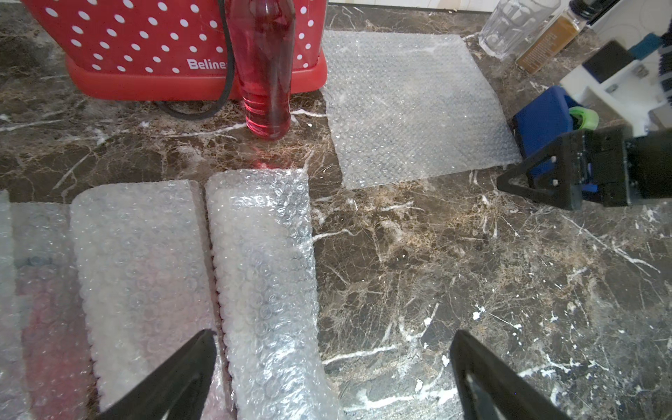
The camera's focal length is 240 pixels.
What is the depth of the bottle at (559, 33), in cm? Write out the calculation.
True size ~ 4.2 cm
Edges: (550, 24), (568, 42)
Apparent size = sqrt((568 - 550)**2 + (42 - 24)**2) = 25 px
Depth = focal length * true size / apparent size = 240 * 4.2 / 25 = 40.3 cm
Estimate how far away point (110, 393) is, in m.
0.14
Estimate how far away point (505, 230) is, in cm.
32.2
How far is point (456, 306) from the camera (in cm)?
27.3
